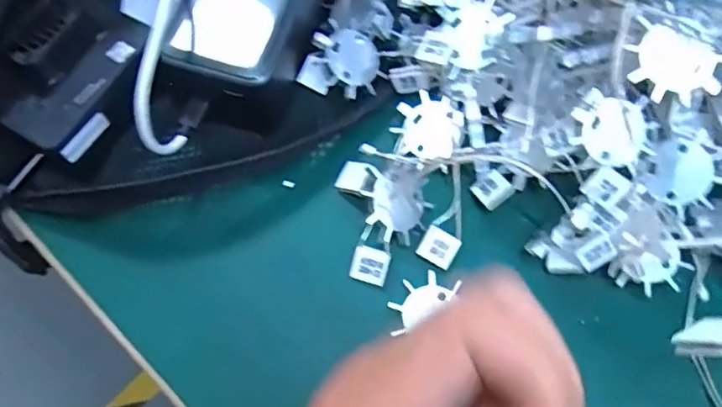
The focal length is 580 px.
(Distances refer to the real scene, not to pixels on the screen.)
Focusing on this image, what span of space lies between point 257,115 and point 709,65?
0.20 metres

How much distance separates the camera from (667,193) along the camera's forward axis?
10.38 inches

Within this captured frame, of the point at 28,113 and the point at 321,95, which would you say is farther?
the point at 321,95

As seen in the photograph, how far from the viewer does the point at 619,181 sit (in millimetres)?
255

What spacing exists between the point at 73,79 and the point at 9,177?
0.06m

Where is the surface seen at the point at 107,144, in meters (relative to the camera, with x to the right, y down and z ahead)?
(-0.127, -0.030, 0.292)

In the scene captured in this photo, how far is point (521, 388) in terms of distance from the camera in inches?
5.47

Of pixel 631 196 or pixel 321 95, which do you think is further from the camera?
pixel 321 95

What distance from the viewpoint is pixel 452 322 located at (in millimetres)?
141

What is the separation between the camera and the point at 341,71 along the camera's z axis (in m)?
0.29

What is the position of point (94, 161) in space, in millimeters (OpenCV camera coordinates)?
(-133, -21, 291)

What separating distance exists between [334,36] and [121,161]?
0.12m

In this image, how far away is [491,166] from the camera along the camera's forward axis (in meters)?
0.28

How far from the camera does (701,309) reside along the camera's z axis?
26.7 centimetres

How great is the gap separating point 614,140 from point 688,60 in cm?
4.3

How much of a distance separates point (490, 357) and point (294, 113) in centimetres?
19.3

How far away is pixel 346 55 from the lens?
29.2cm

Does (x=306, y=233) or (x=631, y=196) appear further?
(x=306, y=233)

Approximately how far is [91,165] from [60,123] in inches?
1.32

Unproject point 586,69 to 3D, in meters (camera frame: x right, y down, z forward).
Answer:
(0.103, -0.061, 0.266)

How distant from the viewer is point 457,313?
5.62 inches
